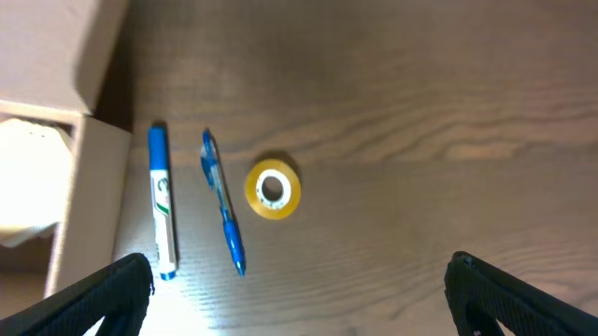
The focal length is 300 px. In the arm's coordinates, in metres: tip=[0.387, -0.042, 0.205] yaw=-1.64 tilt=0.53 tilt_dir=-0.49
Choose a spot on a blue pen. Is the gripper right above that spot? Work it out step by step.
Blue pen: pixel (210, 163)
Where the gripper would land: (246, 212)
Offset right in the image ≈ -0.035 m
Offset up in the image ≈ 0.047 m
Image right, in the arm's axes = (cos(yaw), sin(yaw)) = (cos(-1.64), sin(-1.64)) = (-0.069, -0.998)
Image up, in the arm's axes = (-sin(yaw), cos(yaw)) = (0.998, -0.069)
Move = offset right · image right + offset up · image up = -0.035 · (-0.069, -0.998) + 0.047 · (0.998, -0.069) = (0.049, 0.032) m
New position = tip + move = (0.387, -0.042) + (0.049, 0.032) = (0.436, -0.010) m
Distance to move = √(0.049² + 0.032²) = 0.059 m
Lined up (within 0.02 m)? 0.059 ≥ 0.02, so no
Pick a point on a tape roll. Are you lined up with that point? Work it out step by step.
Tape roll: pixel (273, 209)
Where the gripper would land: (246, 212)
Offset right in the image ≈ 0.025 m
Offset up in the image ≈ 0.004 m
Image right, in the arm's axes = (cos(yaw), sin(yaw)) = (cos(-1.64), sin(-1.64)) = (-0.069, -0.998)
Image up, in the arm's axes = (-sin(yaw), cos(yaw)) = (0.998, -0.069)
Move = offset right · image right + offset up · image up = 0.025 · (-0.069, -0.998) + 0.004 · (0.998, -0.069) = (0.002, -0.025) m
New position = tip + move = (0.387, -0.042) + (0.002, -0.025) = (0.389, -0.067) m
Distance to move = √(0.002² + (-0.025)²) = 0.025 m
Lined up (within 0.02 m)? 0.025 ≥ 0.02, so no
